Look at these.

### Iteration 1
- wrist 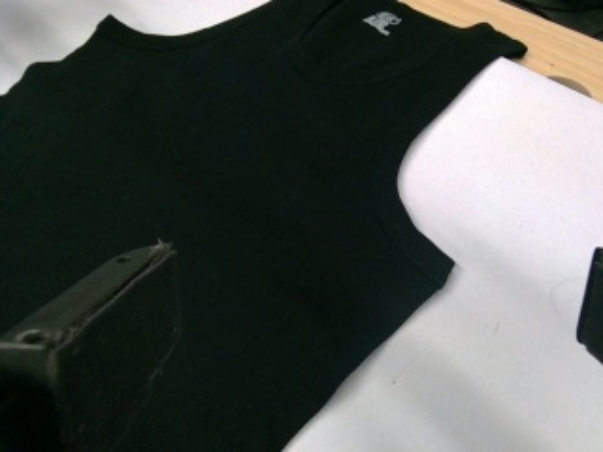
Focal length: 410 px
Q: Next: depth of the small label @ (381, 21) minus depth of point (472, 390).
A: About 15.4 cm.
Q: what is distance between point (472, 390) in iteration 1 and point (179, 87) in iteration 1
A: About 29.4 cm.
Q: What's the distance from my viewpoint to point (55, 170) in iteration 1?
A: About 30.1 cm.

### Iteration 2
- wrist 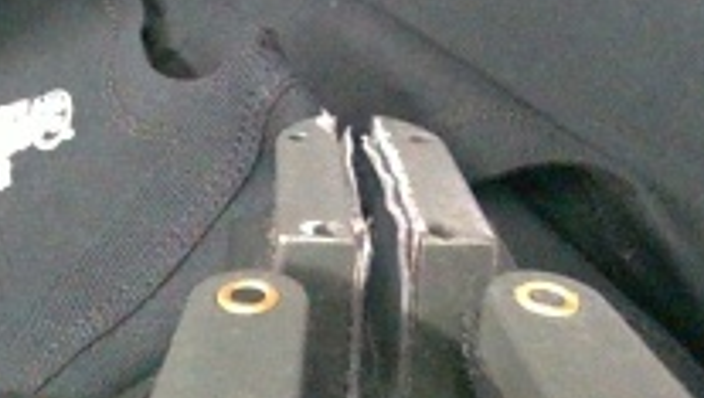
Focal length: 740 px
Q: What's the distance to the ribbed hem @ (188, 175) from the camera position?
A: About 17.2 cm.
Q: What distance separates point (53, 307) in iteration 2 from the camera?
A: About 17.8 cm.
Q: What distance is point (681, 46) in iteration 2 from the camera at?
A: About 16.5 cm.
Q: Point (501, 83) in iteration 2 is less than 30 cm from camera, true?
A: Yep.
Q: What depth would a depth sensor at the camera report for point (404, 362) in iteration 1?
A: About 20.4 cm.
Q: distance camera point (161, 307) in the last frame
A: About 16.2 cm.
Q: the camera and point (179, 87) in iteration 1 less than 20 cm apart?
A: Nope.
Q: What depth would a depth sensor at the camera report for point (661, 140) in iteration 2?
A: About 15.9 cm.
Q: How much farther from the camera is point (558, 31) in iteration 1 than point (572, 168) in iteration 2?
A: 21.5 cm.
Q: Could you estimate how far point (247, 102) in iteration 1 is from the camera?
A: About 31.2 cm.
